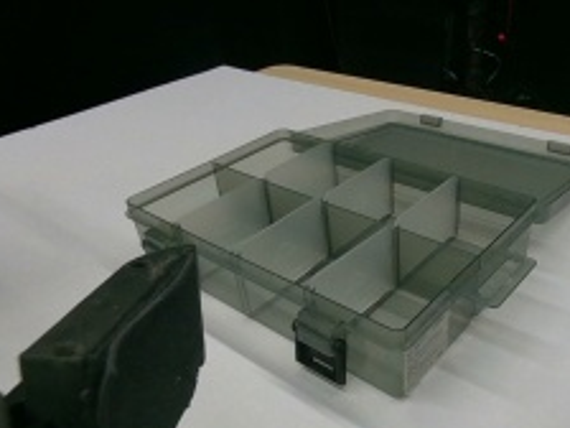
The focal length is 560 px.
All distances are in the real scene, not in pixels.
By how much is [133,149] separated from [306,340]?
0.327 meters

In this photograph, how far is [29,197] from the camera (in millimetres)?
452

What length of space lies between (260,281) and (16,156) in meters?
0.359

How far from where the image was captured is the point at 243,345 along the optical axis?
0.902ft

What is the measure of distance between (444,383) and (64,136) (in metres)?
0.452

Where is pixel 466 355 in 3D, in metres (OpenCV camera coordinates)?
(0.084, 0.066, 0.246)

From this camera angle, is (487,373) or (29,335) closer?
(487,373)

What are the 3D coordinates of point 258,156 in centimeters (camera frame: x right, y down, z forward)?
(-1.7, -3.9, 39.4)

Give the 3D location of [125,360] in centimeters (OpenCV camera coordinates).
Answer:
(-1.9, 1.7, 6.8)

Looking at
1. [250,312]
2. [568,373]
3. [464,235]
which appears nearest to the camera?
[568,373]

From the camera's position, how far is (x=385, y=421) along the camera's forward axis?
22.1 centimetres

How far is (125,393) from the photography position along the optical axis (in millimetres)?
68

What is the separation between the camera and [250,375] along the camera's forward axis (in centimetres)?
25.6

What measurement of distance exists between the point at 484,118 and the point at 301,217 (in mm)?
314

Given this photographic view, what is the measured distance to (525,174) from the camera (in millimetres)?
382

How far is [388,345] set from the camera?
0.214 meters

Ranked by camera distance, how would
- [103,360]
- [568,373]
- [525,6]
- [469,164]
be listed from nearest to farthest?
[103,360]
[568,373]
[469,164]
[525,6]

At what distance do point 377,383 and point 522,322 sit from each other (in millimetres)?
83

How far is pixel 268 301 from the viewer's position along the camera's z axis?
268 millimetres

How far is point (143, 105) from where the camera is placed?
0.613 meters

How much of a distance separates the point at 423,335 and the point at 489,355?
51mm

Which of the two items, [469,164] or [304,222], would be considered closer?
[304,222]

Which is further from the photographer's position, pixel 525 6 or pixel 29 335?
pixel 525 6
